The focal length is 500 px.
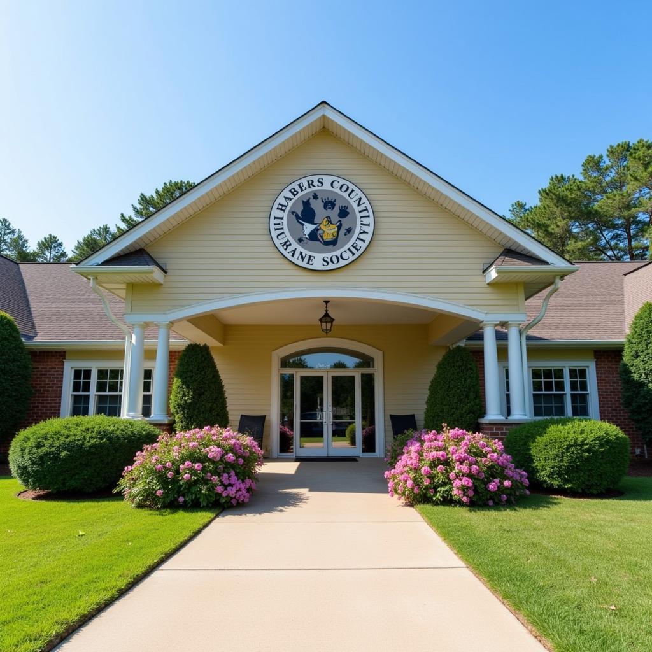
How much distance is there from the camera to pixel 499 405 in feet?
30.0

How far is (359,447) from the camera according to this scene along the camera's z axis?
13.3 meters

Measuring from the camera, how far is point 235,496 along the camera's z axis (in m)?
7.09

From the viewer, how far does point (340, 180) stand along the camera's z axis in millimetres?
9500

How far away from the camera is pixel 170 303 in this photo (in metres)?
9.20

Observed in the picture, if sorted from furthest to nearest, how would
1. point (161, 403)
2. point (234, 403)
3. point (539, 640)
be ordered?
point (234, 403) > point (161, 403) > point (539, 640)

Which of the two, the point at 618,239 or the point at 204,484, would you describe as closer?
the point at 204,484

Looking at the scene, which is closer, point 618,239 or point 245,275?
point 245,275

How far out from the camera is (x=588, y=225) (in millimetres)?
31562

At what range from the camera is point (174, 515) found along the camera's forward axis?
655 centimetres

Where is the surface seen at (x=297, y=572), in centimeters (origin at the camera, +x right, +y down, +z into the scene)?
(-25, 221, 452)

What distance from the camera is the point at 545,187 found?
32000 mm

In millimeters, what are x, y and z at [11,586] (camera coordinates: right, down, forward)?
(-2490, 2062, 3988)

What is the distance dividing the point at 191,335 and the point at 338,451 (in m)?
4.89

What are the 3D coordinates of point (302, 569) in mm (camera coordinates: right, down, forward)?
(-212, 2218, 4594)

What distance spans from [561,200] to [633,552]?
1192 inches

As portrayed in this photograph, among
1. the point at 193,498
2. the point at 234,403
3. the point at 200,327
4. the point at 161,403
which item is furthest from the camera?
the point at 234,403

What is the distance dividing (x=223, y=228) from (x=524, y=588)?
294 inches

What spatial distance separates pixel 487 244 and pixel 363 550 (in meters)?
6.27

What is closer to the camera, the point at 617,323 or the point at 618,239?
the point at 617,323

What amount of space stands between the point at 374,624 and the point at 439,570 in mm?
1306

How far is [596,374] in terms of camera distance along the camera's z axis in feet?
43.1

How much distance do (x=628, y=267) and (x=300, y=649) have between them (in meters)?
17.8
